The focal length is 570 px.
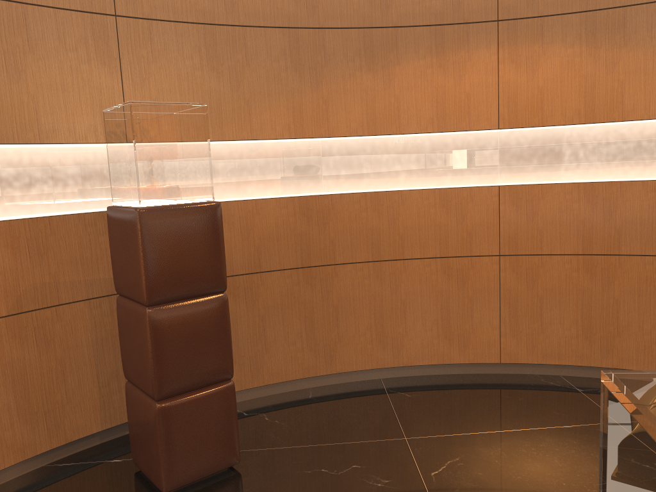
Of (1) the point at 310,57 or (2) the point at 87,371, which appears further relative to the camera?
(1) the point at 310,57

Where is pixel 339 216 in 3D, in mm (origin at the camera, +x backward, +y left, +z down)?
(-4130, -86, -217)

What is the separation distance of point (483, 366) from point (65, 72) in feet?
11.5

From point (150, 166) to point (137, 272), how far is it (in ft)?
1.71

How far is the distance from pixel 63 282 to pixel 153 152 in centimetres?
110

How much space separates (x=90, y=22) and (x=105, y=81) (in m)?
0.33

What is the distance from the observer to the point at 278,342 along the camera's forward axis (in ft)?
13.5

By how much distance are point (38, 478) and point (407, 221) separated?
285 cm

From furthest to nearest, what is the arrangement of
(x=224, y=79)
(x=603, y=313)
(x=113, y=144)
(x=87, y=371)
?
(x=603, y=313) > (x=224, y=79) > (x=87, y=371) > (x=113, y=144)

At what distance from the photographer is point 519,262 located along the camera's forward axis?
4.19 m

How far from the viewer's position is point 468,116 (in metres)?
4.09

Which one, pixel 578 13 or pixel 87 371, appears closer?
pixel 87 371

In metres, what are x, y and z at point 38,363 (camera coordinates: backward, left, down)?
(-3.21, 1.64, 0.67)

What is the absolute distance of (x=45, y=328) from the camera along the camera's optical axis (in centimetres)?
324

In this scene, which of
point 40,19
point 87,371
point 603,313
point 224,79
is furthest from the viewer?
point 603,313

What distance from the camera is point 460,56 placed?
403cm

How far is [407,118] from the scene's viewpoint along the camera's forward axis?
4.10m

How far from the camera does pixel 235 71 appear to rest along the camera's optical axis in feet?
12.4

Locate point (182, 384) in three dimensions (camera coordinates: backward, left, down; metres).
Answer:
(-2.90, 0.74, 0.70)

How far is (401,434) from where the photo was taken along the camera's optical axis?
11.5ft

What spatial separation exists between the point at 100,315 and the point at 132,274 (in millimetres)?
813

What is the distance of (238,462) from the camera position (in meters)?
3.16

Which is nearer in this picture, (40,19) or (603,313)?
(40,19)
